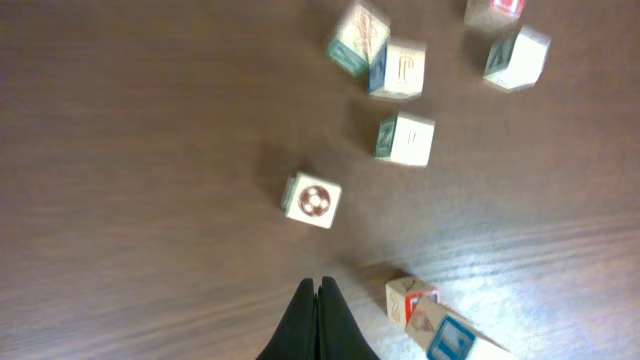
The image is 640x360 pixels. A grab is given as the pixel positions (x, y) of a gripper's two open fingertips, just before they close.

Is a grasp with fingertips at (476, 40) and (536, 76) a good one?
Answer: Yes

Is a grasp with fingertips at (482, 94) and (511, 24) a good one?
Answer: No

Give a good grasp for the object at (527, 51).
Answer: [[468, 57], [535, 88]]

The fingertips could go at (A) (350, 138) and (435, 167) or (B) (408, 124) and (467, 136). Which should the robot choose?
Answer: A

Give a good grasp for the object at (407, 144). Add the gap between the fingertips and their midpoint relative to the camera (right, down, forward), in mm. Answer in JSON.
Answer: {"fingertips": [[354, 170], [436, 122]], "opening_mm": 81, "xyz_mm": [60, -28, 257]}

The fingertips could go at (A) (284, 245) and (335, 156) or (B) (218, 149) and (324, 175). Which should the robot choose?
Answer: A

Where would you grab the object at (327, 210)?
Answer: [[272, 188], [340, 208]]

